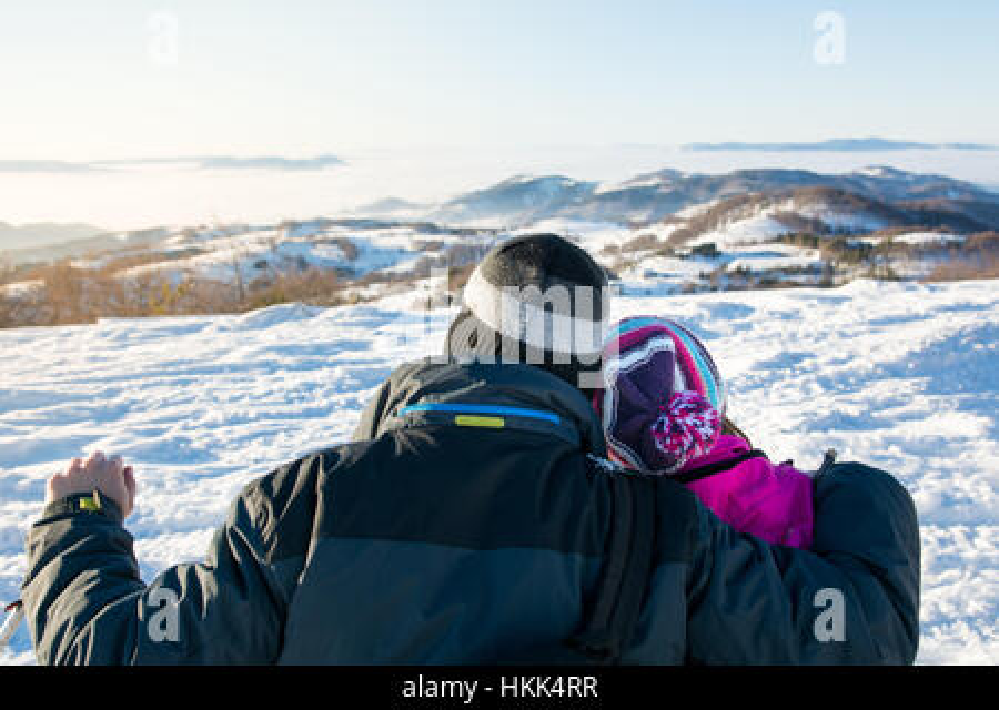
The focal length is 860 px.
[request] Grasp planning: width of the striped knit hat at <536, 309>? (in m) Tell me briefly.
[reply] Best guess: 0.208 metres.
[request] For a 0.3 metres opening, is the man narrow enough?
[reply] no
[request] Tell me the distance from the viewpoint to the man. (in m) Tell me briefly.
[reply] Estimated at 1.001 metres.
